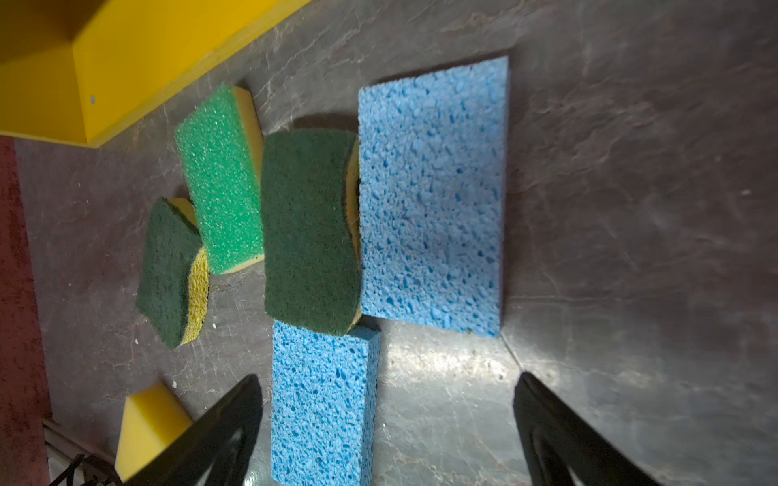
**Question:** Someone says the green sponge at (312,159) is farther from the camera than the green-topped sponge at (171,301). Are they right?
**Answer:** no

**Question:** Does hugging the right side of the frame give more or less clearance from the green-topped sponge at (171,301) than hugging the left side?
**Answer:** more

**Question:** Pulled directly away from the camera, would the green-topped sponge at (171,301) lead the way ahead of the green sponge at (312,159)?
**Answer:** yes

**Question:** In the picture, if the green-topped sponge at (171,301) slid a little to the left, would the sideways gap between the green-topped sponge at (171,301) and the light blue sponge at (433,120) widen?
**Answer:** yes

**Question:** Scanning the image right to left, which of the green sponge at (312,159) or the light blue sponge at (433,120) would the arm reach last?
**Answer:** the green sponge

